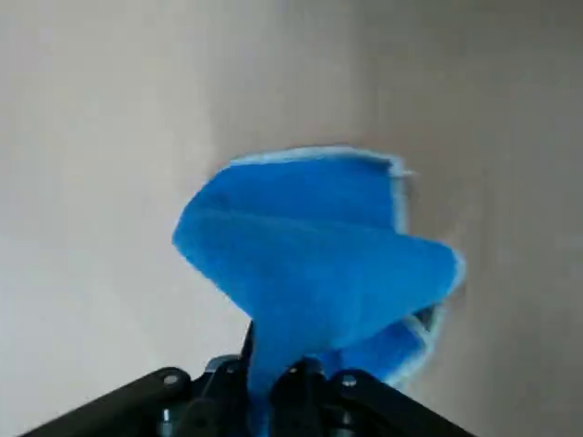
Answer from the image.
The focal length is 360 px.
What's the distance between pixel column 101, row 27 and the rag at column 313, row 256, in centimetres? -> 14.2 centimetres
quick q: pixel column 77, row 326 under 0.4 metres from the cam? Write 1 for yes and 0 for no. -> 1
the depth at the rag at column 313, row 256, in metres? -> 0.135 metres
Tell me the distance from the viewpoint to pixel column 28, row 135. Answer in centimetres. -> 18.4 centimetres
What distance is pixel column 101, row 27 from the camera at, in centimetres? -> 16.3 centimetres
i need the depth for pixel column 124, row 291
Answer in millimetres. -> 201 millimetres
